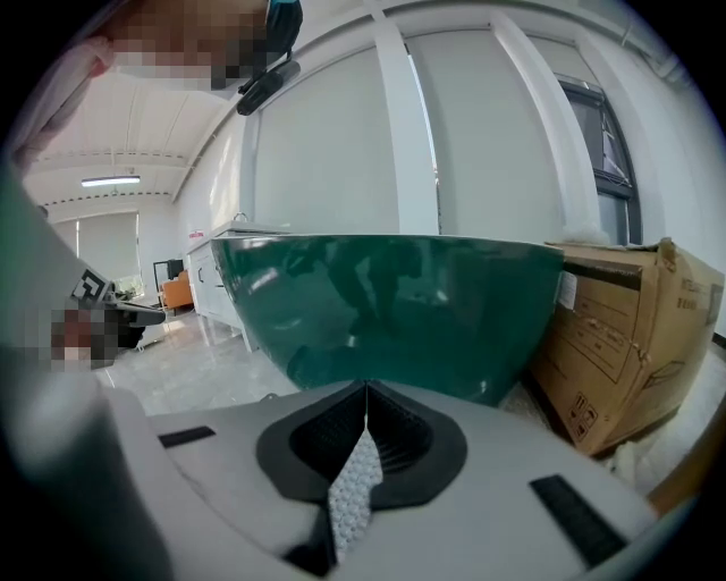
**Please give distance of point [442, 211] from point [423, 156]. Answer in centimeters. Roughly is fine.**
34cm

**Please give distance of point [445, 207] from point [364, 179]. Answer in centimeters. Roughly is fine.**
56cm

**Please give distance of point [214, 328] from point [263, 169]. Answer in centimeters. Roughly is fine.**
172cm

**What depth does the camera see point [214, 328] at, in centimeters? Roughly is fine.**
142cm

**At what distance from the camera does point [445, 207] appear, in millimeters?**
899mm

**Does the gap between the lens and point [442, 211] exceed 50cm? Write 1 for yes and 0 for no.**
1

